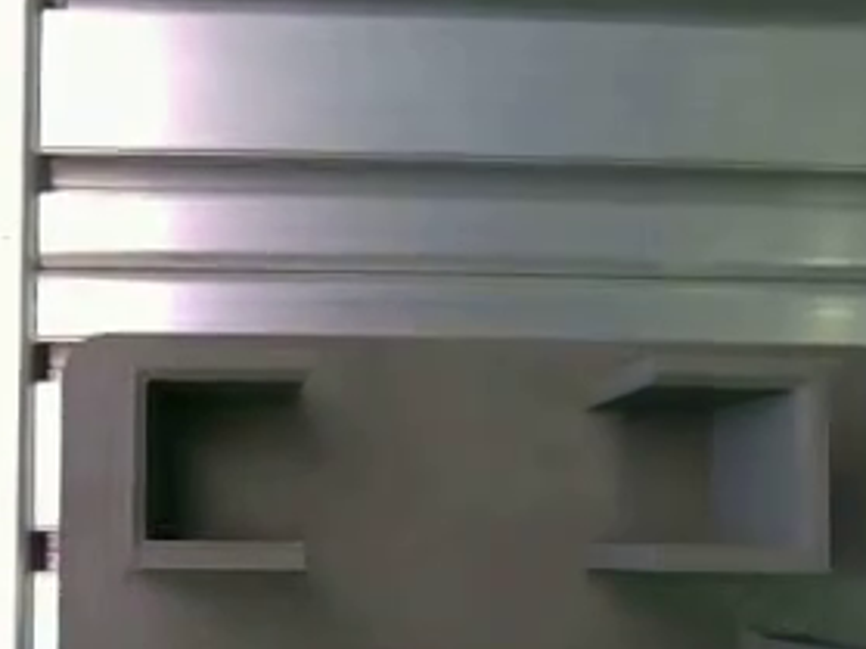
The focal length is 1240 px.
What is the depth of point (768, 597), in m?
0.257
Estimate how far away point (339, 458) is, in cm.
25.5
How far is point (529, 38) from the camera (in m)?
0.266
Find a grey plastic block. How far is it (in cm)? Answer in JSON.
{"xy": [718, 436], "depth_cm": 25.2}
